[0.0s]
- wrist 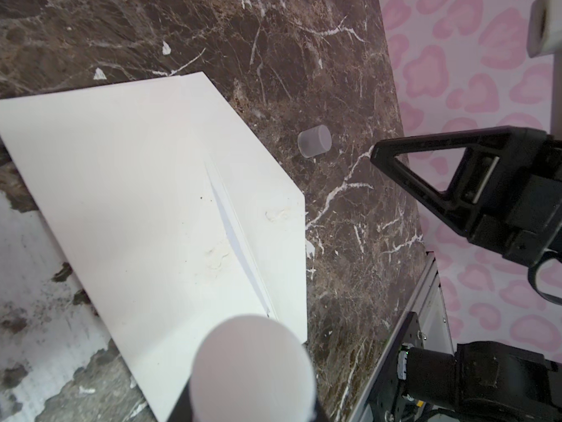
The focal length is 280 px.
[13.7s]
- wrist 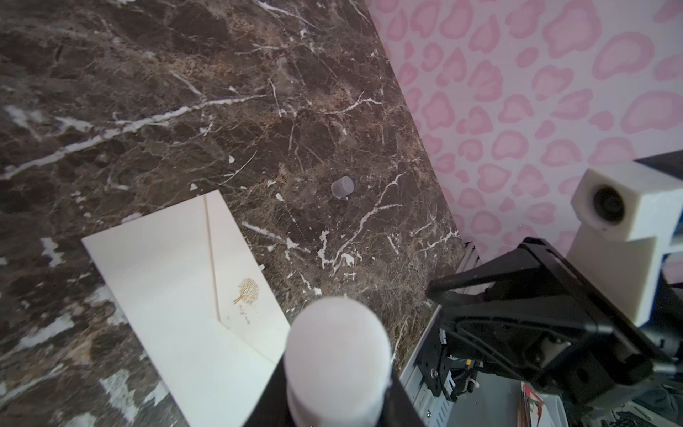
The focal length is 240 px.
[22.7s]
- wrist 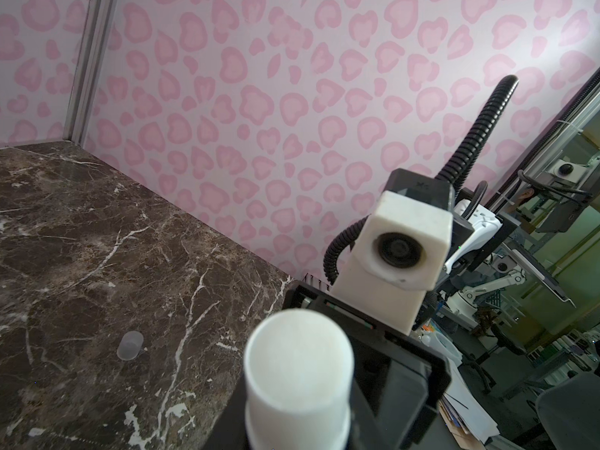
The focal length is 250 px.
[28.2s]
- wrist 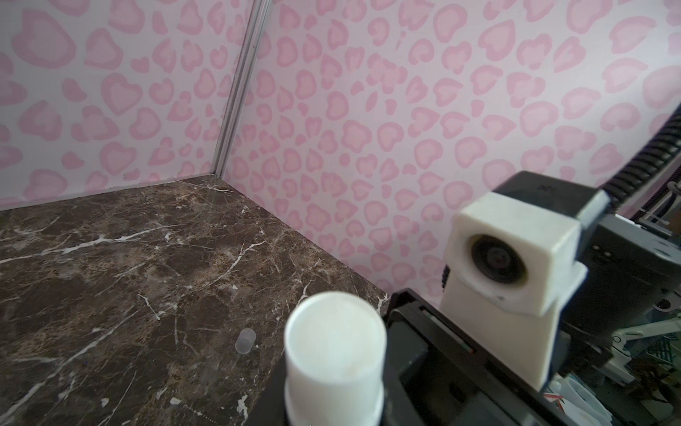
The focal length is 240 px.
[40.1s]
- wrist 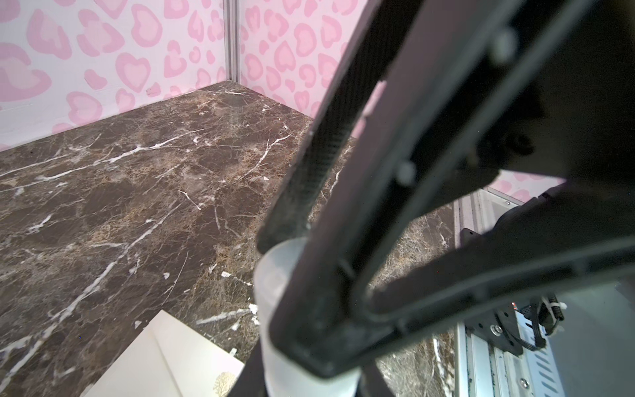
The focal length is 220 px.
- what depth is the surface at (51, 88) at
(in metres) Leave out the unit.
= 0.387
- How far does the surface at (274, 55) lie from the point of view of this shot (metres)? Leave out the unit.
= 0.660
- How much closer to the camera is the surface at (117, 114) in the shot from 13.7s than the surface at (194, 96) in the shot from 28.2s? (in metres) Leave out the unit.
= 0.404
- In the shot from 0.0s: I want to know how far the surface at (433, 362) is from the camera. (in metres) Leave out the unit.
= 0.390
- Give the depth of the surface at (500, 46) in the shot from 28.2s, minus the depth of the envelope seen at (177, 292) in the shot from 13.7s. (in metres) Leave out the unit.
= 0.327
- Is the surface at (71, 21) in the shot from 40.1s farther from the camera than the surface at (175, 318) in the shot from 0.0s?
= yes
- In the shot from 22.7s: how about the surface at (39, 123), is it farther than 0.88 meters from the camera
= no
